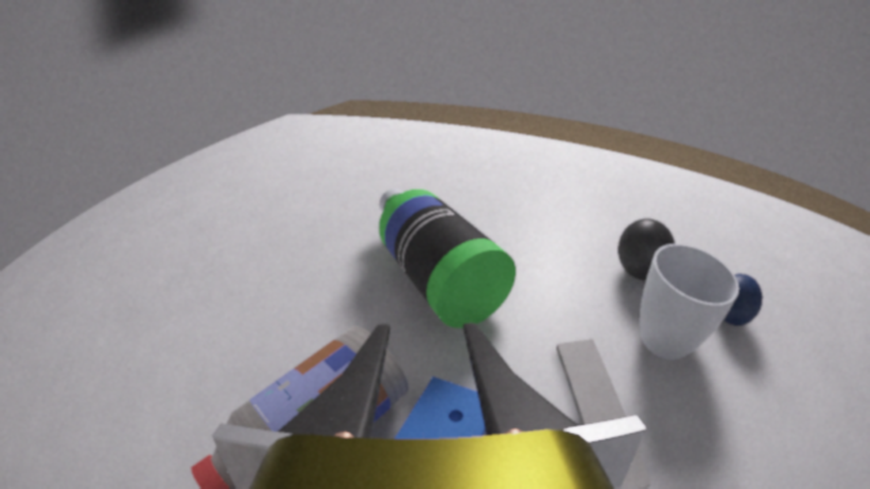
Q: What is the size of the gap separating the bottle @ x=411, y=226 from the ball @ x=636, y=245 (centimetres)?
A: 10.7
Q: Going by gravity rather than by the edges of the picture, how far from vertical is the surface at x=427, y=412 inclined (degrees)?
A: 90
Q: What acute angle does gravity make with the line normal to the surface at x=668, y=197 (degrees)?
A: 0
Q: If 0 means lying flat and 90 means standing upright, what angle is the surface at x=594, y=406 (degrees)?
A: 0
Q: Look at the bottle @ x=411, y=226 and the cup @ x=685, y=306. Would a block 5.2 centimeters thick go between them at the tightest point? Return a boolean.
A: true
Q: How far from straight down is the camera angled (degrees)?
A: 56
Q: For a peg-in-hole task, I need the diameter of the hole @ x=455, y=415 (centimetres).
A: 0.9
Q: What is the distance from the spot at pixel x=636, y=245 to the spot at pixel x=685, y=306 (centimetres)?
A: 9.6
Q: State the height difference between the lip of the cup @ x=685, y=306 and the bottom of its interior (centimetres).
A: 6.0
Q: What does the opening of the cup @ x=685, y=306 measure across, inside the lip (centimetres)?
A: 6.4
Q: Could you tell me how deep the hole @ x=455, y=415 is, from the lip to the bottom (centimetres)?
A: 0.4
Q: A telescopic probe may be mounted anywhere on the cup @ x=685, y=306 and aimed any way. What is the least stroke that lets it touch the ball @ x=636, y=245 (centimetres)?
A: 2.2
